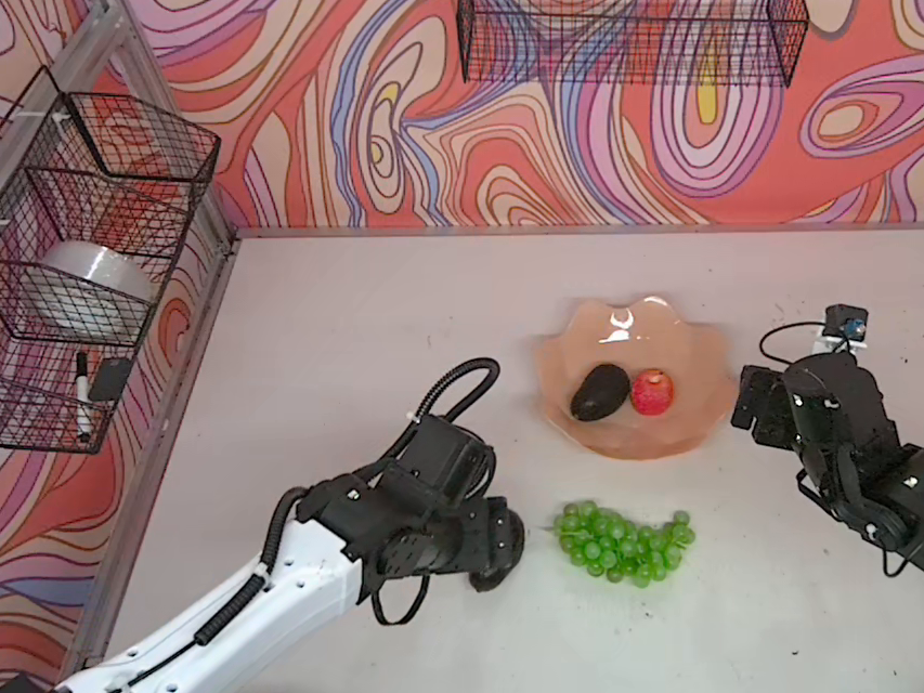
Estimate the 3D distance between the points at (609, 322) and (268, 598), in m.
0.64
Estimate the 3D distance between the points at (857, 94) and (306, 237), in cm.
84.8
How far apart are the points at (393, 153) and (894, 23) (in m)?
0.71
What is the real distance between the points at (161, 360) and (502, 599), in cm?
59.2
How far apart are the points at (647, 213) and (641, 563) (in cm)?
58.9
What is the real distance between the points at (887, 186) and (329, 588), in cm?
104.5
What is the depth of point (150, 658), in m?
0.45
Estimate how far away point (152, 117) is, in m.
0.84
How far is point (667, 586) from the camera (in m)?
0.88
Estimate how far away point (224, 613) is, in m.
0.48
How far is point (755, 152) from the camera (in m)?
1.19
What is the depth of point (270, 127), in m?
1.13
